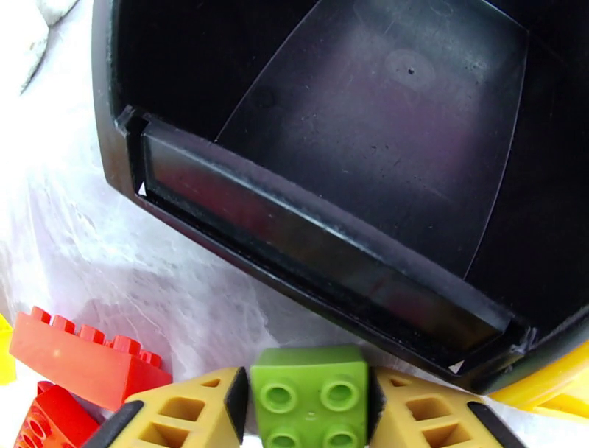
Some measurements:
Input: distance from camera to pixel (540, 224)? In centimetres, please.
Output: roughly 6.4 cm
Input: Tell me the distance between the camera and pixel (486, 88). In centimetres, please.
Output: roughly 9.9 cm
Input: how far between pixel (103, 175) and pixel (454, 242)
In centimetres, please.
Output: roughly 13.5 cm
Input: Give an estimate of the distance between pixel (540, 224) and pixel (294, 116). In centimetres, please.
Output: roughly 8.4 cm
Input: So how far away from us is pixel (106, 233) in this picture? In centimetres, please.
Output: roughly 10.4 cm
Input: i need the depth for pixel (103, 175)
In centimetres, please.
Output: roughly 10.6 cm
Input: Camera distance of pixel (454, 242)? In centimetres, please.
Output: roughly 9.4 cm
